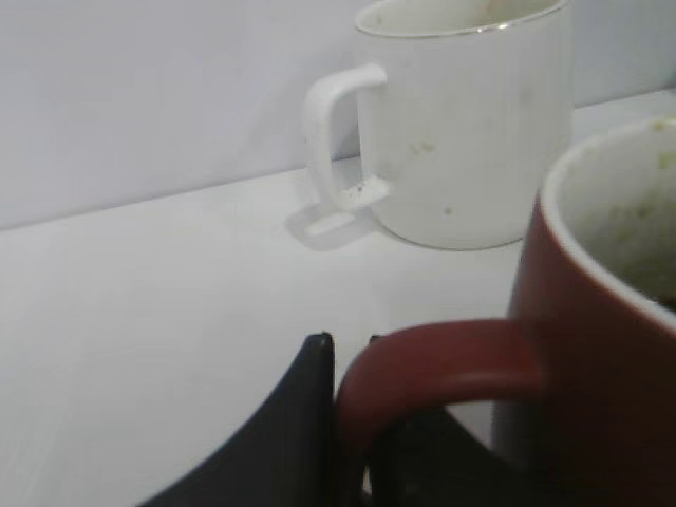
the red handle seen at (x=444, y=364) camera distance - 3.0 in
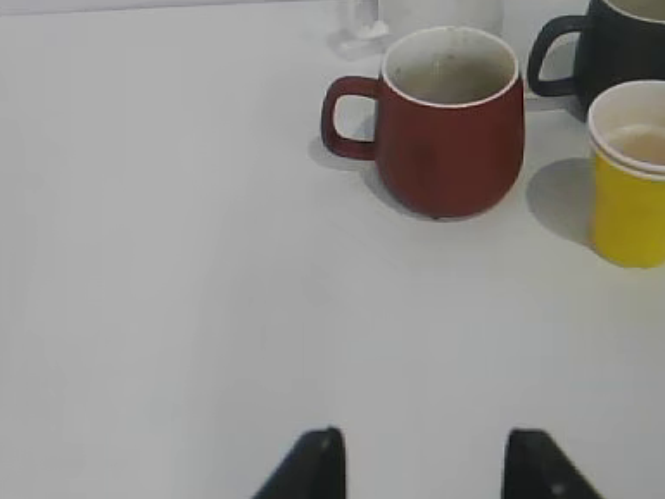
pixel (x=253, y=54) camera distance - 25.2 in
